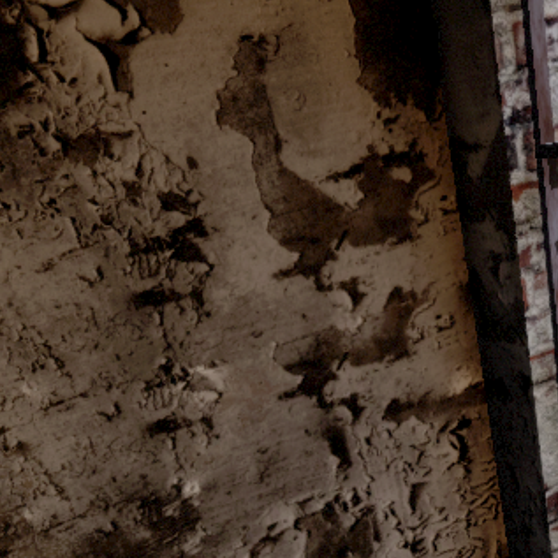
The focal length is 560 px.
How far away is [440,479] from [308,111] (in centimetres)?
182

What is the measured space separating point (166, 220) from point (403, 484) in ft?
5.34

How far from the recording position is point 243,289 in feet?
7.73

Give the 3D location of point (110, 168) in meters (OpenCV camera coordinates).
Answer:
(-0.57, -0.37, 2.22)

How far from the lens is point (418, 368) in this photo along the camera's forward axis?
2.55 meters

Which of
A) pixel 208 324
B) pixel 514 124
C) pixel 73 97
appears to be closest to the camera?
pixel 514 124

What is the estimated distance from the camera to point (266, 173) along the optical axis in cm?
231

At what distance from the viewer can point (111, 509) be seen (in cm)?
238

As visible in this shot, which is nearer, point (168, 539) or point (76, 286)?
point (76, 286)

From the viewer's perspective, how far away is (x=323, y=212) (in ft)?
7.79

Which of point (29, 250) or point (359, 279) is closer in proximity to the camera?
point (29, 250)

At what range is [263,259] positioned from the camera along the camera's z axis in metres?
2.35

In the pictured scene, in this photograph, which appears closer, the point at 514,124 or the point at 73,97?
the point at 514,124

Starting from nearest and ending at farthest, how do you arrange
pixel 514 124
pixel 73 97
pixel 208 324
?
pixel 514 124, pixel 73 97, pixel 208 324

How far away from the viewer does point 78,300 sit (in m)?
2.25

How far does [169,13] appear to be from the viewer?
7.18ft

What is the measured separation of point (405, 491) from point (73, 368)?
1.60m

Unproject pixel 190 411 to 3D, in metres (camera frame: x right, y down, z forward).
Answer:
(-0.35, 0.56, 2.38)

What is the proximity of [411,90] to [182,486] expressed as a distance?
6.26ft

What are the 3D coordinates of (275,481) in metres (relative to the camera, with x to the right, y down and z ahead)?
(-0.01, 0.92, 2.49)

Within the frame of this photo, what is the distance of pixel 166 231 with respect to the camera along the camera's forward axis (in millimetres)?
2276

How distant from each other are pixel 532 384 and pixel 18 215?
2028mm

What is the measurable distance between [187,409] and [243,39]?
1422mm
